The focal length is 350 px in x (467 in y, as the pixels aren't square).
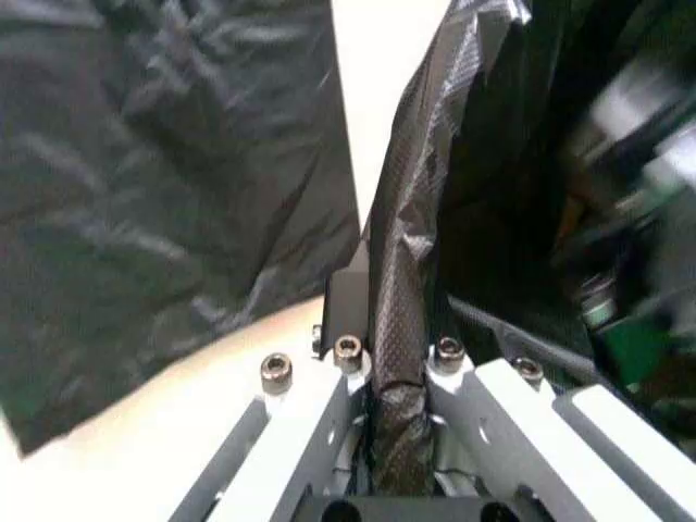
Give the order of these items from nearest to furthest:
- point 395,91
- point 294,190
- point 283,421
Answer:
point 283,421, point 294,190, point 395,91

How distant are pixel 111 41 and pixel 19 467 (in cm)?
27.7

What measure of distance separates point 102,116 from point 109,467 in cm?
24.0

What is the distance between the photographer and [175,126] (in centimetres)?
30.7

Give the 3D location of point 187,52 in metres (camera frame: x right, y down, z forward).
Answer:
(-0.136, -0.136, 0.303)

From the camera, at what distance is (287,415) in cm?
7.0

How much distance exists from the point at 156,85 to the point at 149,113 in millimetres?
19

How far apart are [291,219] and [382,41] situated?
21.4 cm

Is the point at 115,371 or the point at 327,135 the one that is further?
the point at 327,135

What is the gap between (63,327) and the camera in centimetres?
26.2

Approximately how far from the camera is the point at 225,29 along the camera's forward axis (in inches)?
12.35

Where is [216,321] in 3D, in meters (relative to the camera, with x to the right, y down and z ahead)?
(-0.128, 0.044, 0.350)

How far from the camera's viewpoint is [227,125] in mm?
326

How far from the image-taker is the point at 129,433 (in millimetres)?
337

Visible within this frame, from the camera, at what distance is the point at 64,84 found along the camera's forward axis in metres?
0.26

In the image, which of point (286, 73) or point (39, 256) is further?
point (286, 73)

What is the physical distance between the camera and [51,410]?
10.19 inches

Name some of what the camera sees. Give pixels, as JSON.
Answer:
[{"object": "garbage bag", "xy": [409, 315]}]
